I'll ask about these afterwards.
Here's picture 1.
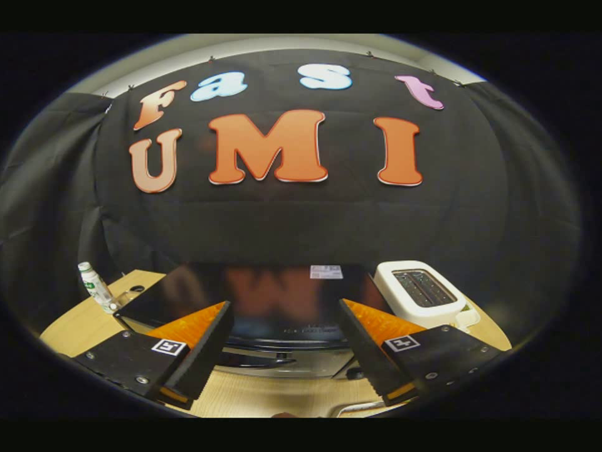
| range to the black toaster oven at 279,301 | 28.9 centimetres |
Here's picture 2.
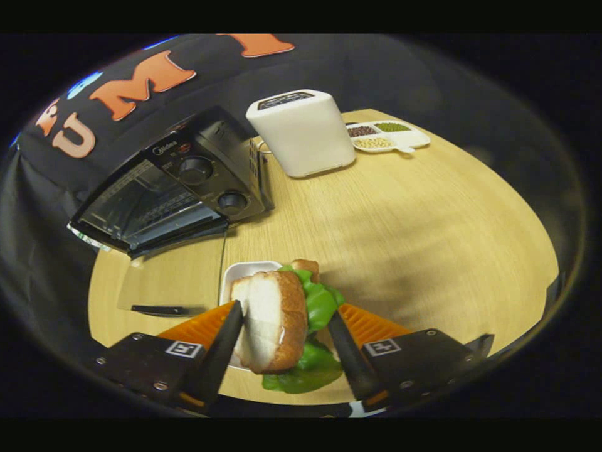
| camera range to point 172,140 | 15.7 centimetres |
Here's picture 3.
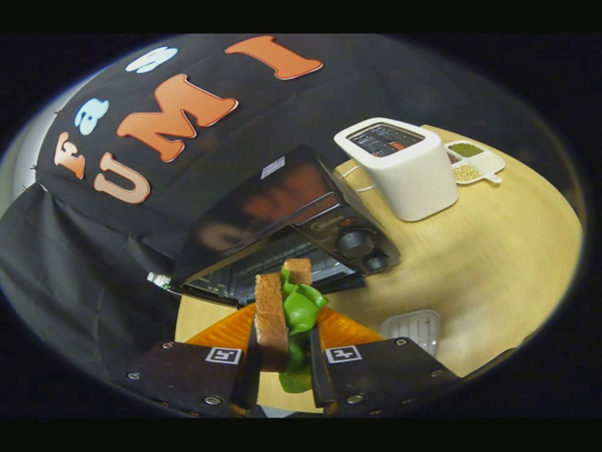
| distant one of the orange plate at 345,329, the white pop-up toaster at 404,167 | the white pop-up toaster |
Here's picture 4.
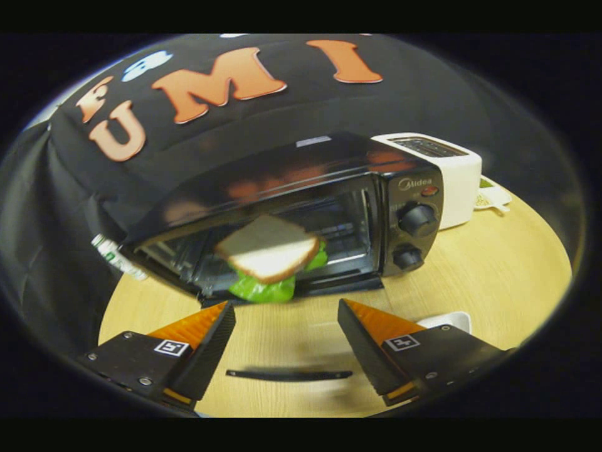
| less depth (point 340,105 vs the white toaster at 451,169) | the white toaster at 451,169 |
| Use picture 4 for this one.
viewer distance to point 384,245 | 19.7 centimetres |
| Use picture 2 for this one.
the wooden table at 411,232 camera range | 21.2 centimetres |
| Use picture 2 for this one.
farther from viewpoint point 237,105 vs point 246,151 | point 237,105 |
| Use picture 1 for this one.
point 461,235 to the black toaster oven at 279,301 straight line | 89.1 centimetres |
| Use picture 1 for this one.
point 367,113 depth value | 62.8 centimetres |
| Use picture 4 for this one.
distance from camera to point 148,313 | 34.9 centimetres |
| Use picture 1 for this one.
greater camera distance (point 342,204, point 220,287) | point 342,204 |
